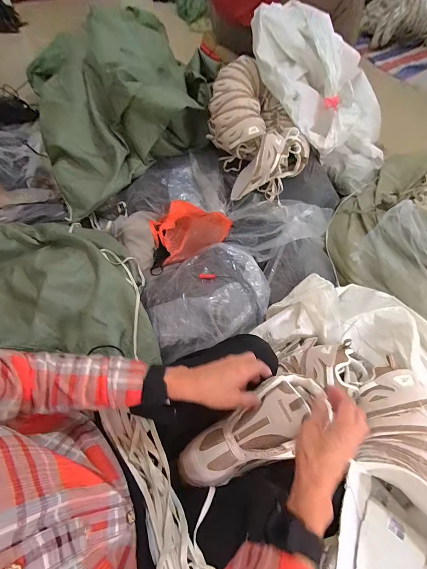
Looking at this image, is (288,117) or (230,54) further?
(230,54)

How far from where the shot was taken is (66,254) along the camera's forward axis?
33.00 inches

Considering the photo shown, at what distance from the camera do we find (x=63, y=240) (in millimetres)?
872

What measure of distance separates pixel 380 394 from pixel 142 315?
54.7 centimetres

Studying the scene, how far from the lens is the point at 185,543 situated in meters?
0.303

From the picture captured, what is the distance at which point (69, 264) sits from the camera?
2.655 ft

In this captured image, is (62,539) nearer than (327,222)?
Yes

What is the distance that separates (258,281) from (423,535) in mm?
639

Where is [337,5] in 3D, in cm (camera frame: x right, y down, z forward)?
(48.4, -106.9, 121.2)

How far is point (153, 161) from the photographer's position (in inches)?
43.55

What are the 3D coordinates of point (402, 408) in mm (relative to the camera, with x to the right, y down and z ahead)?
(317, 214, 429)

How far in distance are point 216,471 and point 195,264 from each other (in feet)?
1.917

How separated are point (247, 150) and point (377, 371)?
0.784 m

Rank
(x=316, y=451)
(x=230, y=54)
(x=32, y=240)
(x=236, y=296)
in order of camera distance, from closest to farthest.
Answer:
(x=316, y=451), (x=236, y=296), (x=32, y=240), (x=230, y=54)

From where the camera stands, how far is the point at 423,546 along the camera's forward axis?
341mm

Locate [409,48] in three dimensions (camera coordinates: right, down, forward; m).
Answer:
(1.349, -1.583, 2.081)

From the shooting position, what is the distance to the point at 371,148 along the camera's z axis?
114.3cm

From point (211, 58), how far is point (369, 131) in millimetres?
797

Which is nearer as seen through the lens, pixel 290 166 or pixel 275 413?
pixel 275 413

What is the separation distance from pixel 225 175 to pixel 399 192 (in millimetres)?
620

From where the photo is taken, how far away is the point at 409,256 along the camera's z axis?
0.848 meters

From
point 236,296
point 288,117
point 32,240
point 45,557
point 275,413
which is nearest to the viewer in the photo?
point 45,557

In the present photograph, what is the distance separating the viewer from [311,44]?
1.036 meters
